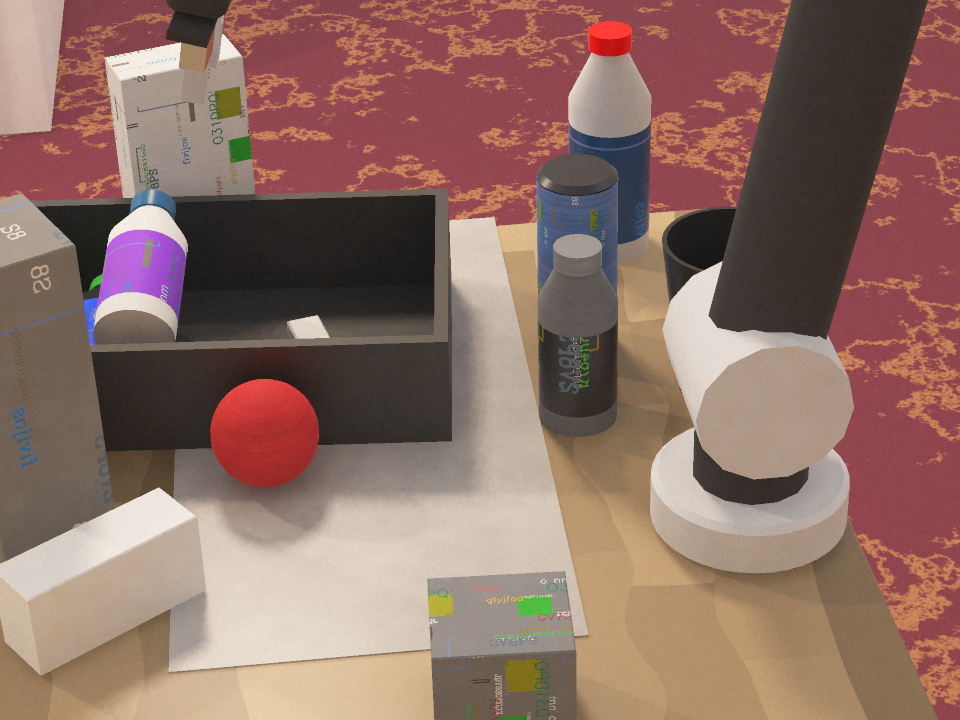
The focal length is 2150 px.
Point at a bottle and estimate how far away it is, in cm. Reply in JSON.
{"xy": [577, 341], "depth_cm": 132.8}
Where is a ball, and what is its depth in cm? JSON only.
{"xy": [264, 433], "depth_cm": 128.8}
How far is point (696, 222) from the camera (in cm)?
138.8
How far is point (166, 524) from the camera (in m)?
1.210
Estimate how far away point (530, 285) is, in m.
1.529
